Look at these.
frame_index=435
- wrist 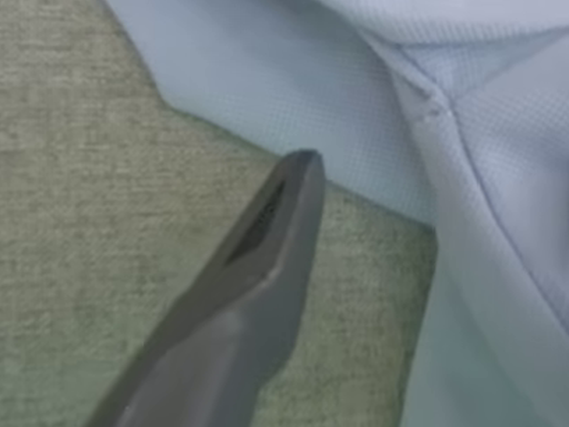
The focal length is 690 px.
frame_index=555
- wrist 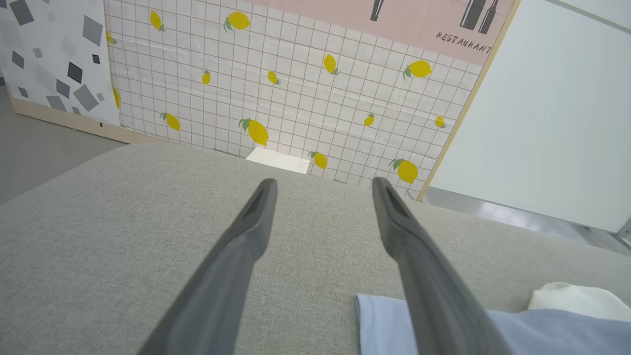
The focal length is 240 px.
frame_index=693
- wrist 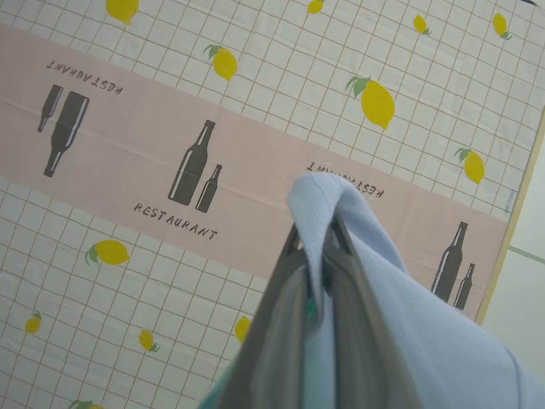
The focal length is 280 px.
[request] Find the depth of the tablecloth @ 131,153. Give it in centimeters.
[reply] 59.1 cm
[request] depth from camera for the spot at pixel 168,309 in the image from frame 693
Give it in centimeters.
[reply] 59.3 cm
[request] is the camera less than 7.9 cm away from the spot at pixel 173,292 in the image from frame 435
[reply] no
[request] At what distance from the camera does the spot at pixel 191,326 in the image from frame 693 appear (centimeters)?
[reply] 59.1 cm
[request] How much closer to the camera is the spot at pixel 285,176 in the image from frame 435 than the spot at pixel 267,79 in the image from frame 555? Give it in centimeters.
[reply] 71.0 cm
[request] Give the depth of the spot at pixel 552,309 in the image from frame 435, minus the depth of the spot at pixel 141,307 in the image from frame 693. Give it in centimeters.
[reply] -49.1 cm
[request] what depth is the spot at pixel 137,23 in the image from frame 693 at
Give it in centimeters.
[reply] 58.4 cm
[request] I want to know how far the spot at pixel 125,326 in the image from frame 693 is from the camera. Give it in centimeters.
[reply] 59.6 cm
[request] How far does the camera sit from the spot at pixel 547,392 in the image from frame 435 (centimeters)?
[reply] 10.9 cm
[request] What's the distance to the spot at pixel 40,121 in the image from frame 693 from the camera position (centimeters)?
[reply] 59.8 cm
